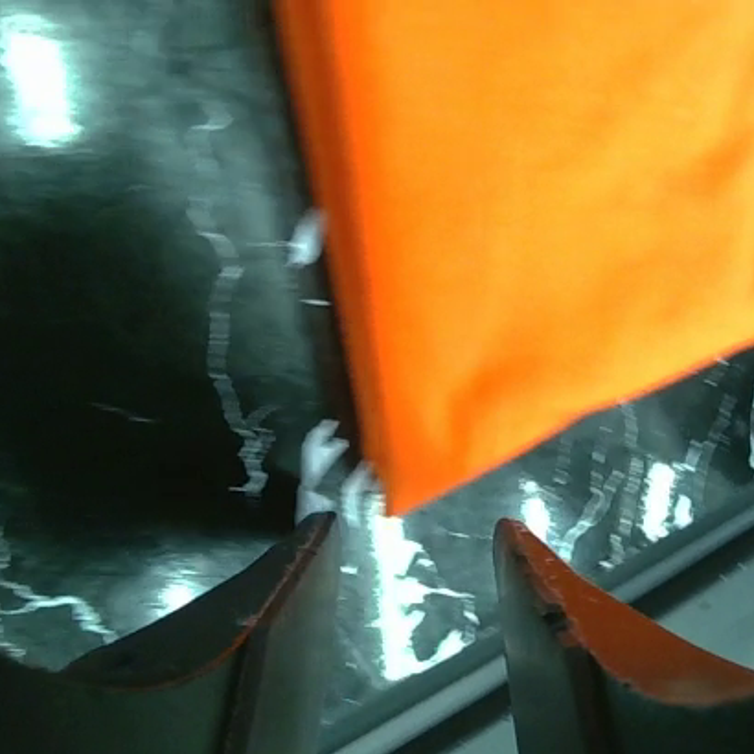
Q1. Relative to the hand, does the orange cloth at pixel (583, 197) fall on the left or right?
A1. right

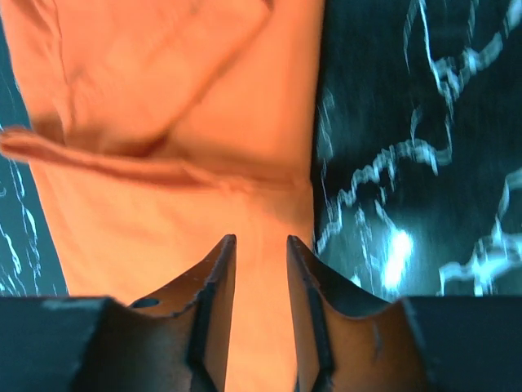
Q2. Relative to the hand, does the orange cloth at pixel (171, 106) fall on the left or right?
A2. left

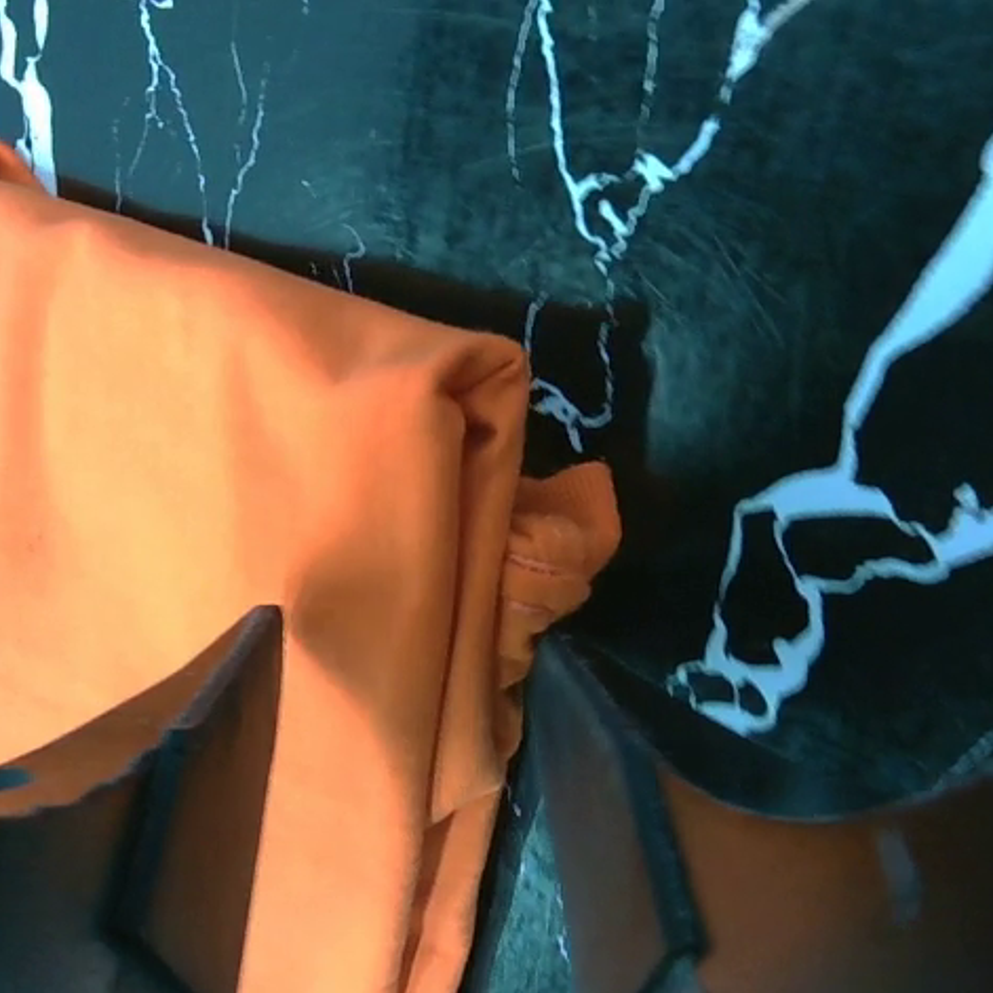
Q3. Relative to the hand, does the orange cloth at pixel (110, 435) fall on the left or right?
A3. left

